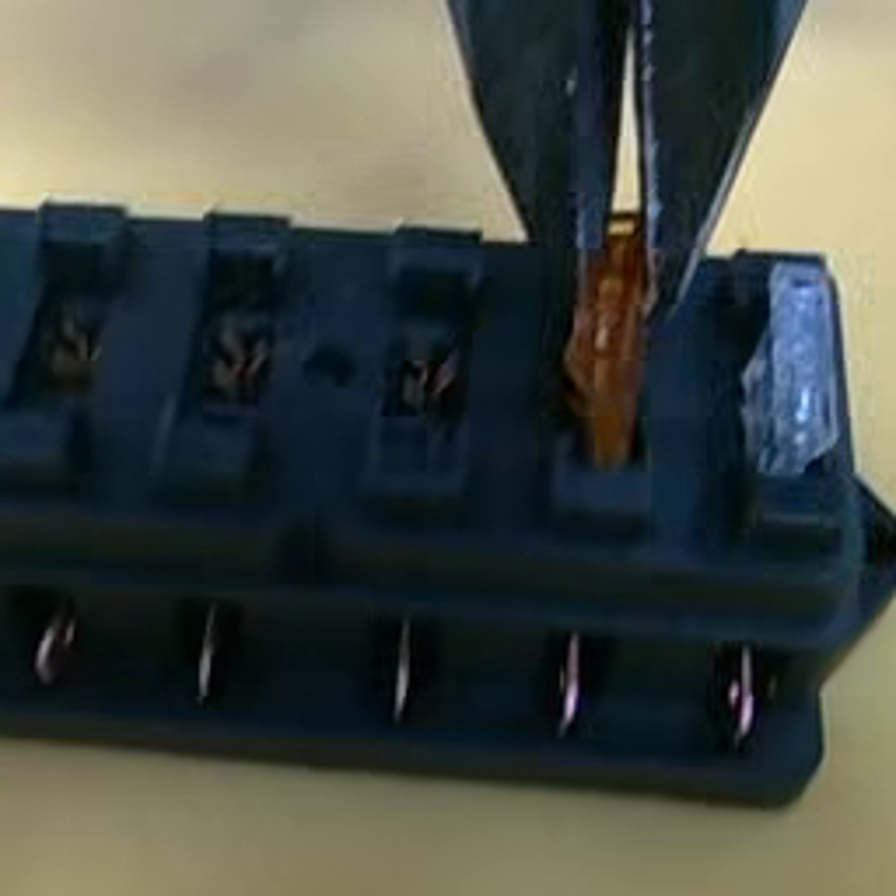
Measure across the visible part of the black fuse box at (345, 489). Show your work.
Real size ≈ 5.0 cm
Opposite edges: (321, 760), (369, 233)
Size in the image = √((369 − 321)² + (760 − 233)²) = 529 px
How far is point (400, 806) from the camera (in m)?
0.131
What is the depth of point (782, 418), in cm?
11.3
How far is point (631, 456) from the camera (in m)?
0.116
